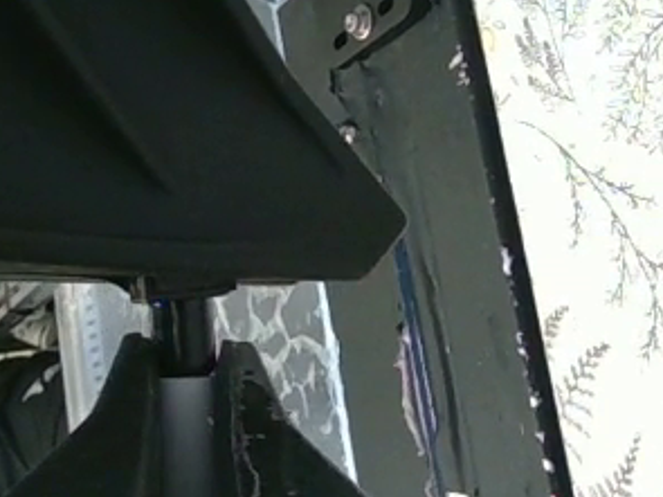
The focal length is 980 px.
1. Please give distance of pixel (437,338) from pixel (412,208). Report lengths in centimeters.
5.4 centimetres
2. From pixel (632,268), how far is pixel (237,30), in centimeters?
22.1 centimetres
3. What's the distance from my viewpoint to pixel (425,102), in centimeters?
39.6 centimetres
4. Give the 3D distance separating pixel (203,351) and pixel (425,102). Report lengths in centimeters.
28.5 centimetres
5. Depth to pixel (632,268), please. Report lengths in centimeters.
31.7 centimetres
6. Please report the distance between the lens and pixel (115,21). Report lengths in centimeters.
11.7 centimetres
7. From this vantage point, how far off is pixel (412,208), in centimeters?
40.7 centimetres
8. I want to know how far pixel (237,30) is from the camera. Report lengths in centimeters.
12.6 centimetres
